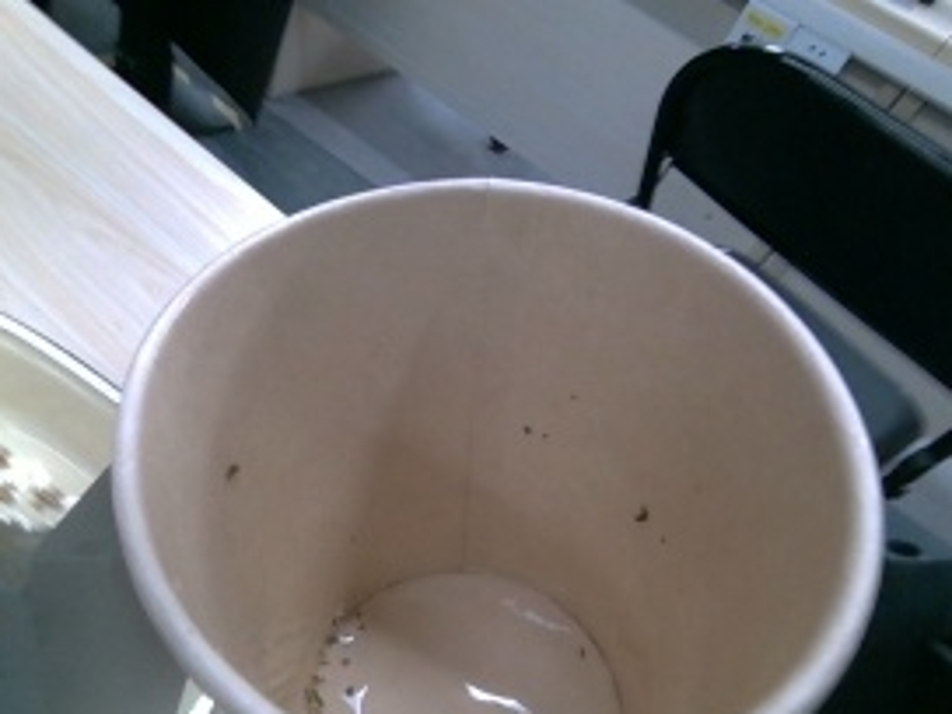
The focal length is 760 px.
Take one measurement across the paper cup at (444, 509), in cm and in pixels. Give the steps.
Real span: about 6.7 cm
Edge pixels: (117, 509), (880, 509)
Span in pixels = 880 - 117 = 763 px
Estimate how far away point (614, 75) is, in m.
1.419
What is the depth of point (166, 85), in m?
1.691
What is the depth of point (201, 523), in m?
0.085
